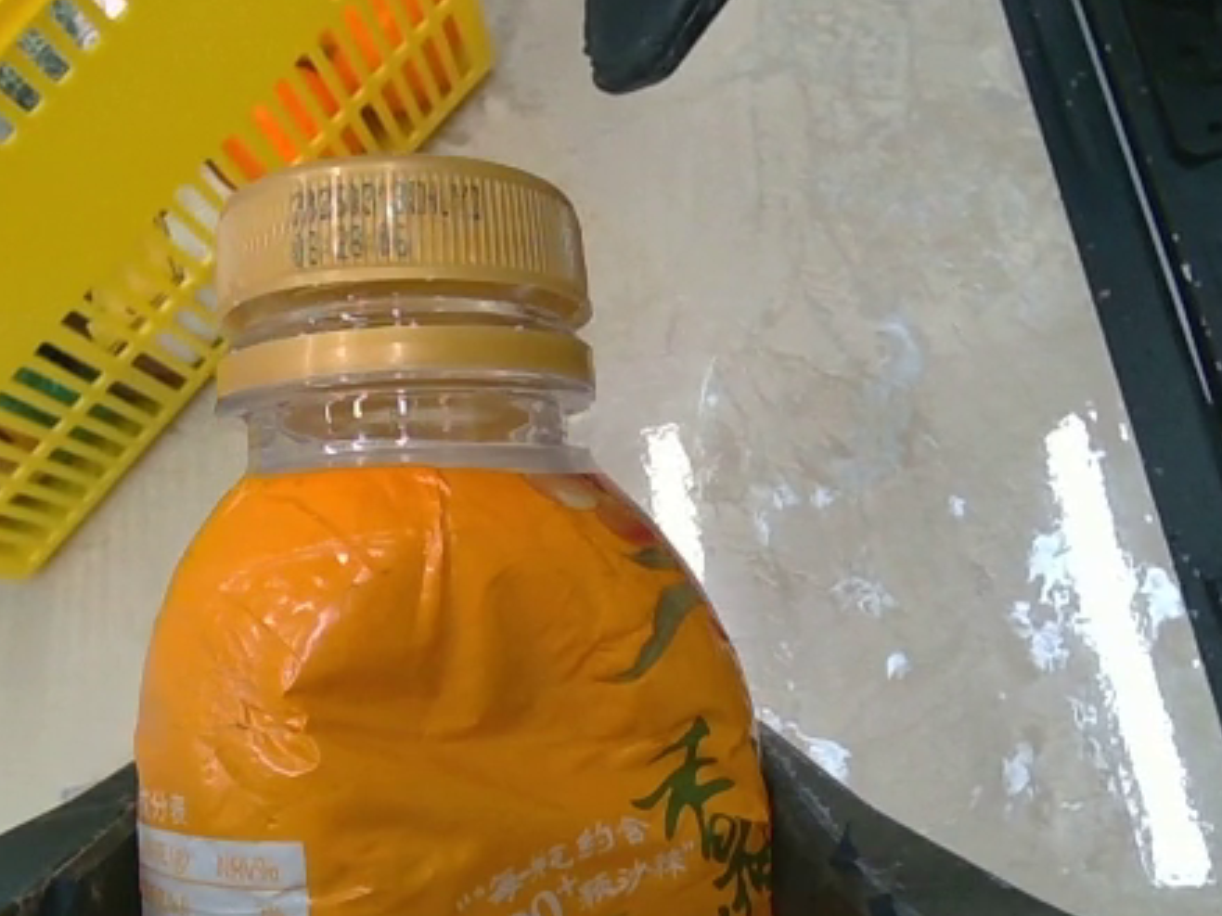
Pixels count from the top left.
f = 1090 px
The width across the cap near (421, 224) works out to 20 mm.
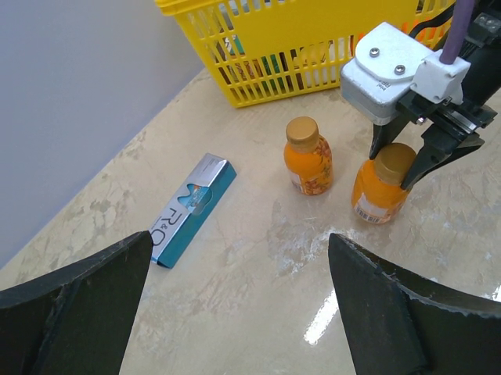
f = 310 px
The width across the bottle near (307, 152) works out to 62 mm.
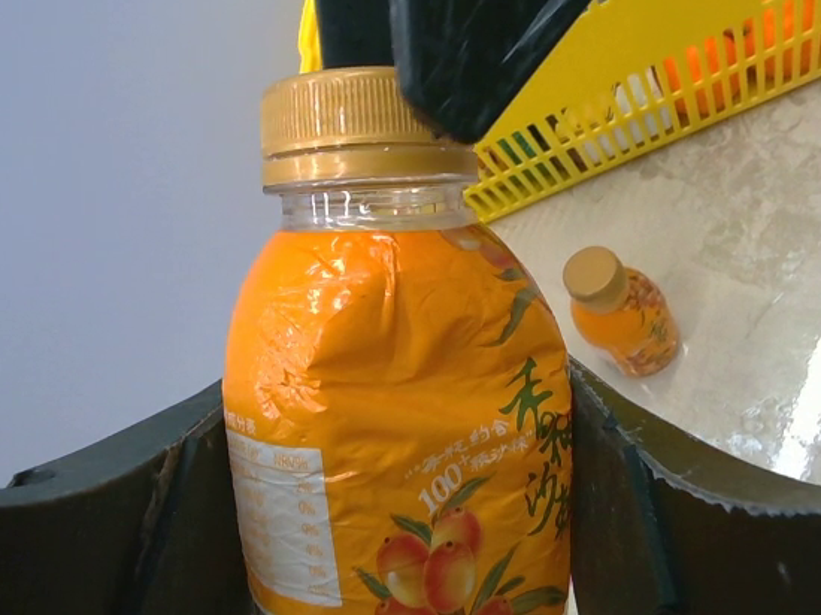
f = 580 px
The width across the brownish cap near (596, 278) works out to 44 mm.
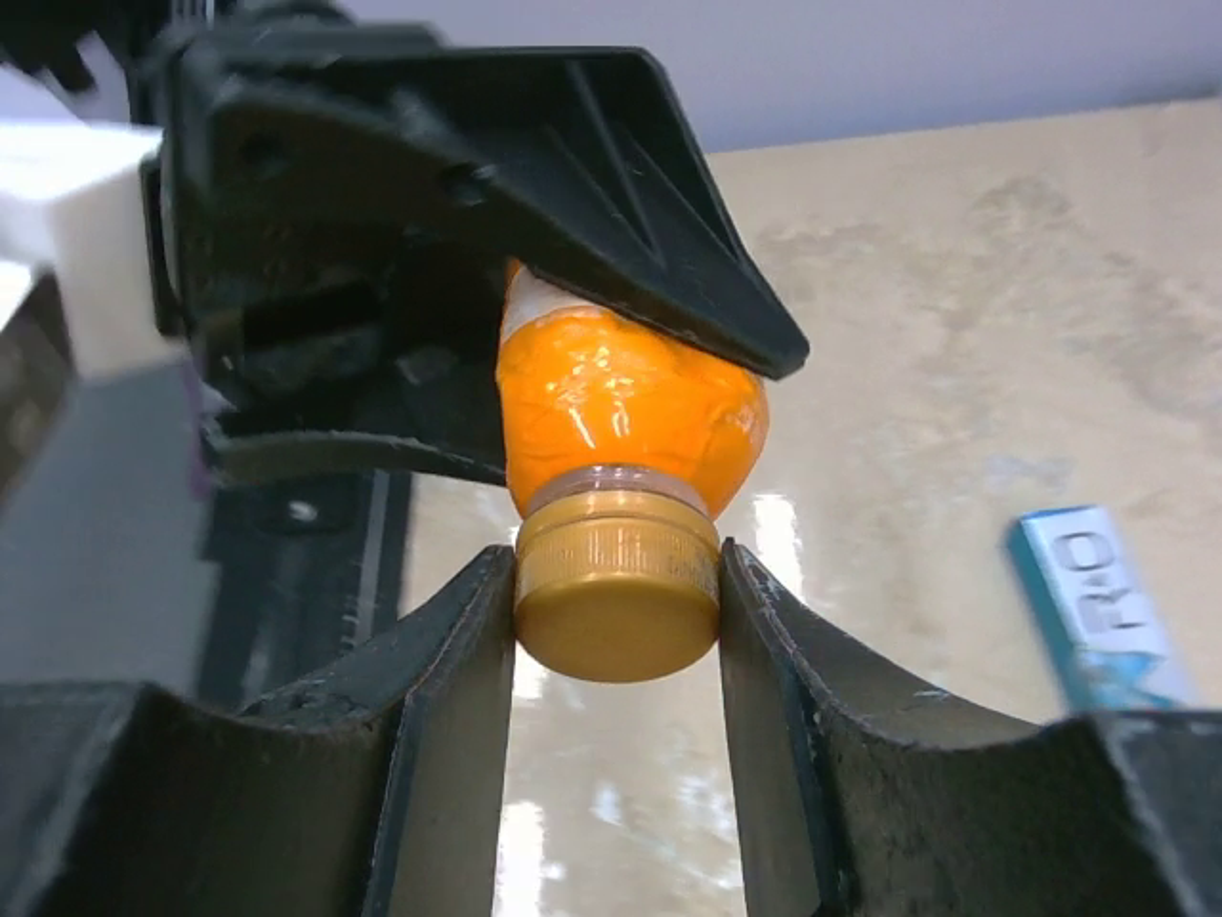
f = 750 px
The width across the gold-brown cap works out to 35 mm.
